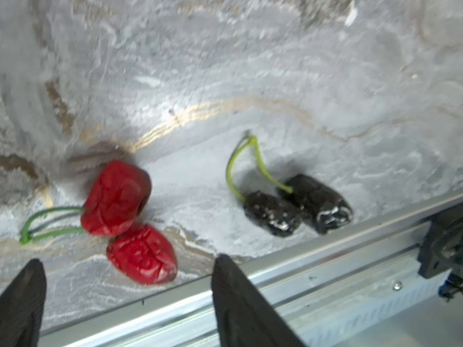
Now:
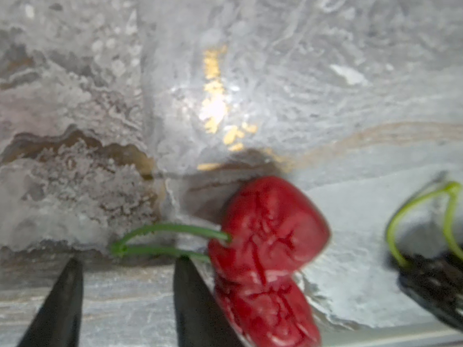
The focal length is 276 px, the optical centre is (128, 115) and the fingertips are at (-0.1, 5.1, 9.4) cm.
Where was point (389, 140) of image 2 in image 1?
[198, 117]
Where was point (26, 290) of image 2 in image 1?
out of view
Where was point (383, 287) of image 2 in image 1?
[246, 223]
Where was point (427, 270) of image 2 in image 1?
[253, 200]
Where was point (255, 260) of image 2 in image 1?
[103, 219]
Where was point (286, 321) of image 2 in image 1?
[147, 256]
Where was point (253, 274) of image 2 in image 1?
[104, 229]
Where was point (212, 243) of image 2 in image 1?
[85, 212]
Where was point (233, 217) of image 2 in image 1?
[90, 193]
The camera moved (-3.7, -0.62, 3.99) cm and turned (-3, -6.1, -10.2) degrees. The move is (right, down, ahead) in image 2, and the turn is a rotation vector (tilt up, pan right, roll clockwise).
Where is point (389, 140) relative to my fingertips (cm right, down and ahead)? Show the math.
Match in image 1: (198, 117)
Lens distortion: small
With the camera's turn undone = (198, 117) rotated by (3, 6.1, 10.2) degrees = (230, 118)
Shift in x = 230 - 389 = -159 px
Pixels from centre = 230 - 128 = 102 px
Depth = (focal length * move right - pixels from centre * move ahead) / shift = (276 * (-3.7) - 102 * 3.99) / (-159) = (-1021.2 - 406.98) / (-159) = -1428.18 / (-159) = 9.0 cm
Right of the camera = (x - centre x) * depth / focal length = (389 - 128) * 9.0 / 276 = 8.5 cm
Down from the camera = (y - centre y) * depth / focal length = (140 - 115) * 9.0 / 276 = 0.8 cm
Offset = (right, down, depth) - fingertips = (8.5, 0.8, 9.0) - (-0.1, 5.1, 9.4) = (8.6, -4.3, -0.4) cm
Is that point where the fingertips would close? no
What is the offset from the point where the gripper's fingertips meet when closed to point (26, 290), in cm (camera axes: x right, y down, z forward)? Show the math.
Match in image 1: out of view, so can't triangulate
Depth by eye ~ 9.7 cm
Right of the camera ~ -3.6 cm
Down from the camera ~ 5.8 cm
Offset = (right, down, depth) - fingertips = (-3.6, 5.8, 9.7) - (-0.1, 5.1, 9.4) = (-3.5, 0.7, 0.3) cm
Is that point where the fingertips would close? maybe
